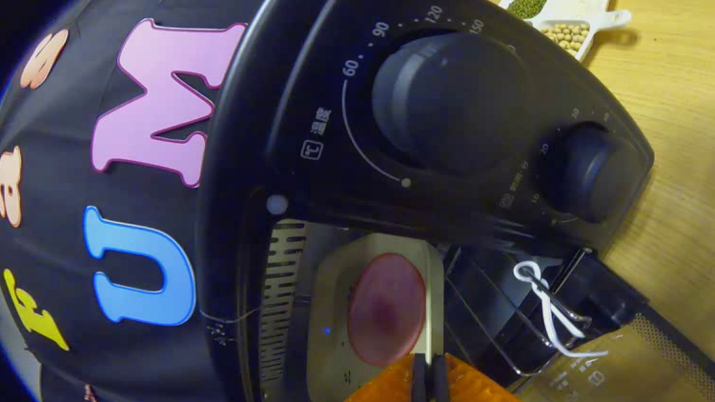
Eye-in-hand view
Can you tell how far pixel (346, 106) is from the camera? approx. 66mm
Could you work out the distance between pixel (620, 165) and pixel (243, 270)? approx. 124mm
Who's closer to the camera, pixel (403, 160) or pixel (611, 278)? pixel (403, 160)
Along the viewing direction, how far away is the black toaster oven at (341, 116)? approx. 67mm
Depth of pixel (202, 66) minus depth of pixel (475, 396)? approx. 409mm
From the camera, how far is pixel (620, 165)? approx. 79mm
I'd like the distance from the camera to pixel (243, 270). approx. 77mm
Give me the direct distance from pixel (403, 160) to the black toaster oven at (341, 116). approx. 20mm
